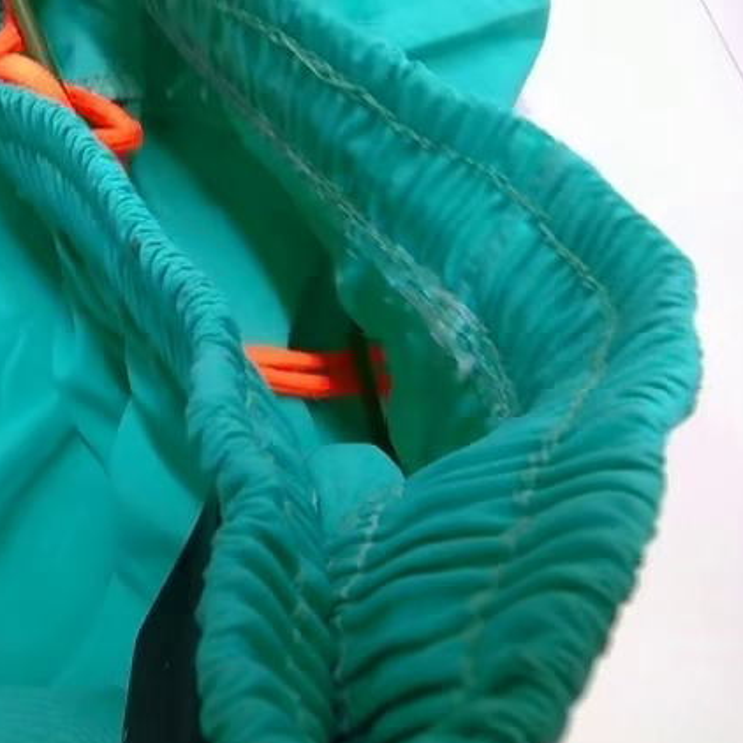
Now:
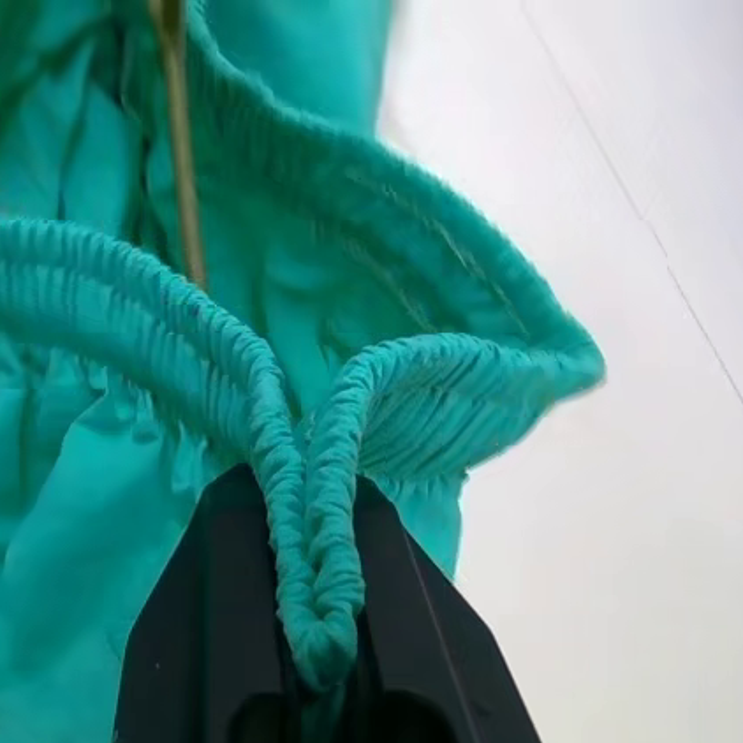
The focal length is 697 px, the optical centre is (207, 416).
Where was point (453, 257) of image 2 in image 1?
moved
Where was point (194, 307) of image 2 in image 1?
moved
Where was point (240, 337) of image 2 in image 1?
moved
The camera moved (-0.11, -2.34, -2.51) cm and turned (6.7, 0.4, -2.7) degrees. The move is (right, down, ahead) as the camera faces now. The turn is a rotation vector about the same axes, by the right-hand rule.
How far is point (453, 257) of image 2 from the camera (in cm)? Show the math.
In image 1: it moved, so can't triangulate
Estimated depth: about 11.2 cm
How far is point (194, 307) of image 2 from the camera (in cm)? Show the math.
In image 1: it moved, so can't triangulate
Estimated depth: about 9.3 cm
